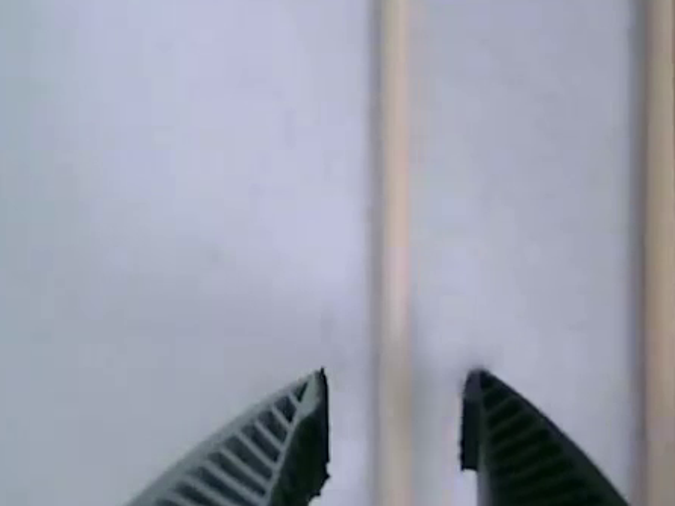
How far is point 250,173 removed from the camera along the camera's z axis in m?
0.148

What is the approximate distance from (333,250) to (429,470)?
5.1 centimetres

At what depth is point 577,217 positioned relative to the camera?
13.7cm

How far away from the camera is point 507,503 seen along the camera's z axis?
0.302 ft

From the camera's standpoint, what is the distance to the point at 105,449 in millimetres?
155

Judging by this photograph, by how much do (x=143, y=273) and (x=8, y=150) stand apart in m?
0.041

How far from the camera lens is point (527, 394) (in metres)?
0.140

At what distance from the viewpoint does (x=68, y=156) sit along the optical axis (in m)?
0.155

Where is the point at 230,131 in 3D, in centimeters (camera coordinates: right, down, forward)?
(-2.3, -2.6, 14.8)

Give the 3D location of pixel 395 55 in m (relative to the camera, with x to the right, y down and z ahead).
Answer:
(0.012, -0.041, 0.141)

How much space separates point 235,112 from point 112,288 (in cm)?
4.7

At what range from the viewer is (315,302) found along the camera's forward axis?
146 mm

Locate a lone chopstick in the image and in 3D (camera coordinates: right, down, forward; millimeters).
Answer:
(391, 137), at (11, -24, 142)

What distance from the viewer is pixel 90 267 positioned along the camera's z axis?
15.4cm
